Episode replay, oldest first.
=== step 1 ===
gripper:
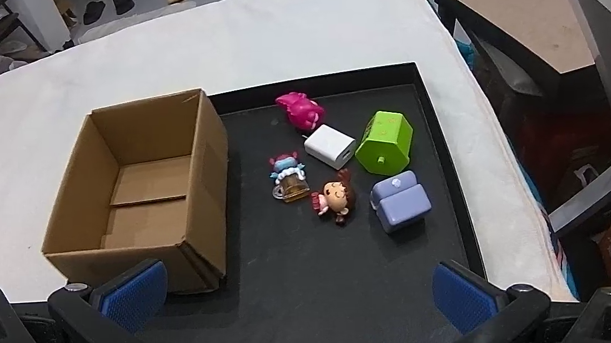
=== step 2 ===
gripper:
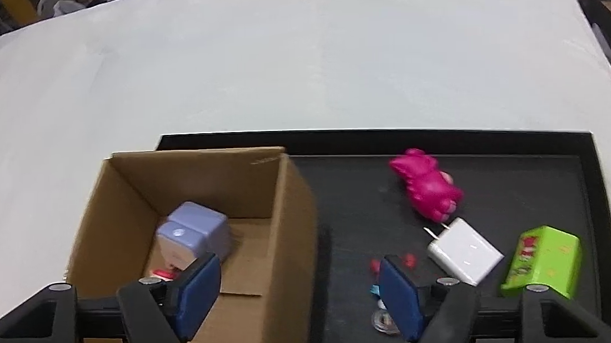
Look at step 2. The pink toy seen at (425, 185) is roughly 3.5 centimetres across.
